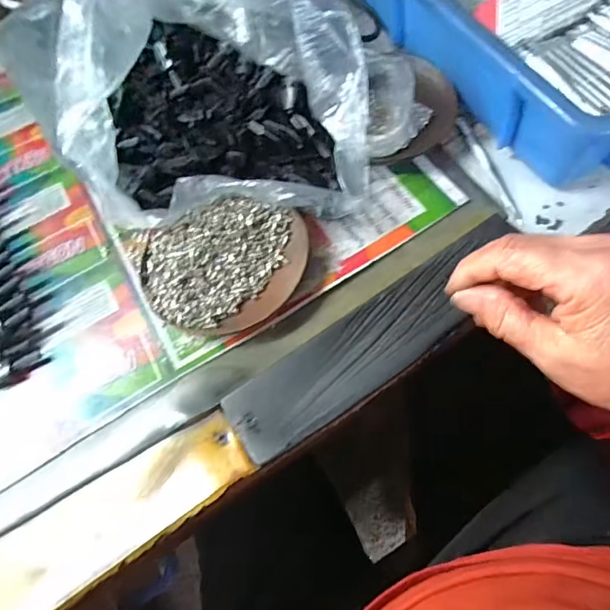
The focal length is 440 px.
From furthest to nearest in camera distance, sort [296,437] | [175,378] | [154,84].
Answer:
[154,84] > [175,378] > [296,437]

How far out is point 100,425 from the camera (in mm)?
293

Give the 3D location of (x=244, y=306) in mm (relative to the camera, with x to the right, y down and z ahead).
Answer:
(-39, 1, 304)

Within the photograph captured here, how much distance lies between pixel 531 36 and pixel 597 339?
0.914ft

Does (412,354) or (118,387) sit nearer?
(412,354)

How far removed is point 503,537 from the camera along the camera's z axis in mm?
339

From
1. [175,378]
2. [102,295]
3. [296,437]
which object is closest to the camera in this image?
[296,437]

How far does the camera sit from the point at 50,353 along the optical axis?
32.5cm

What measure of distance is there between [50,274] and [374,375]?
25.2 cm

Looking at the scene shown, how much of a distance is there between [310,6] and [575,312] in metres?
0.23

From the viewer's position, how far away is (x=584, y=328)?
0.580 feet

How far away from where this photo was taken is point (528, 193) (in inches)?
12.41

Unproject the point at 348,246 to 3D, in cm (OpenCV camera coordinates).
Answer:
(3.2, -4.2, 31.9)

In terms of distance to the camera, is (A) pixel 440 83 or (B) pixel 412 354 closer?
(B) pixel 412 354

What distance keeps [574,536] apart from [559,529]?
0.67 inches

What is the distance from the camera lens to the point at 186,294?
305 millimetres

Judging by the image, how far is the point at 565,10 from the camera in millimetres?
328

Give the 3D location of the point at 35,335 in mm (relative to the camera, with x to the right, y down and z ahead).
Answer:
(-183, 21, 330)

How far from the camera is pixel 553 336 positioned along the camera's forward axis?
0.624ft

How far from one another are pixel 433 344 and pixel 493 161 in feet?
0.53

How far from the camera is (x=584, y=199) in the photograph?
0.30 meters

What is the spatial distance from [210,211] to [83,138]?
83 millimetres

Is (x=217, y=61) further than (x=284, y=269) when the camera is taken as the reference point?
Yes
